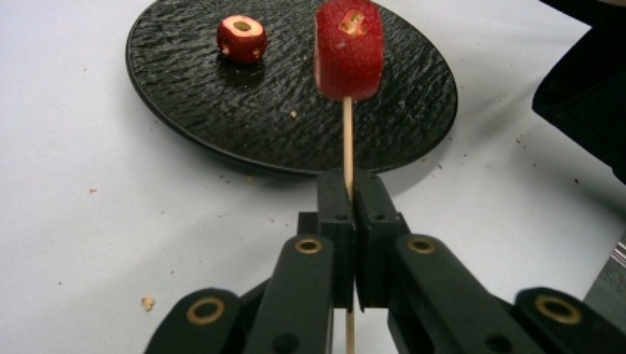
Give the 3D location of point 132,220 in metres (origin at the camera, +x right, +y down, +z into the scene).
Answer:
(-0.081, 0.019, 0.142)

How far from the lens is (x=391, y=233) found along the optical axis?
0.245 feet

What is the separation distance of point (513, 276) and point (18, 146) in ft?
0.824

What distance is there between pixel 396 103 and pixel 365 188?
0.133m

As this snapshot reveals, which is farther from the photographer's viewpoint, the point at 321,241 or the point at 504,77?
the point at 504,77

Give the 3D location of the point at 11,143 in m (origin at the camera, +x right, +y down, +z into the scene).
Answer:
(-0.146, -0.016, 0.154)

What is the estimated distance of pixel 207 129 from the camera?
0.155 meters

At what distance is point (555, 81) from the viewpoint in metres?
0.210

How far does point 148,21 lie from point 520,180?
25.4 centimetres

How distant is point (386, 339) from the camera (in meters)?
0.130

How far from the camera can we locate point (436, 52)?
0.780ft

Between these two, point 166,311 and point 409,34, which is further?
point 409,34

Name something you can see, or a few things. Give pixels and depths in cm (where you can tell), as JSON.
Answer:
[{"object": "thin wooden skewer", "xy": [347, 139]}, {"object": "black plate", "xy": [185, 89], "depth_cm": 17.5}]

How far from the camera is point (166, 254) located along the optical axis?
5.33 inches

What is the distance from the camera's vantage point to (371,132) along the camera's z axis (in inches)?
7.31

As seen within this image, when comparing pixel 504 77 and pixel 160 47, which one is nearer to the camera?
pixel 160 47

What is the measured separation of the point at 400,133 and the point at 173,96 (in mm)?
125

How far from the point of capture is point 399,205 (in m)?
0.173
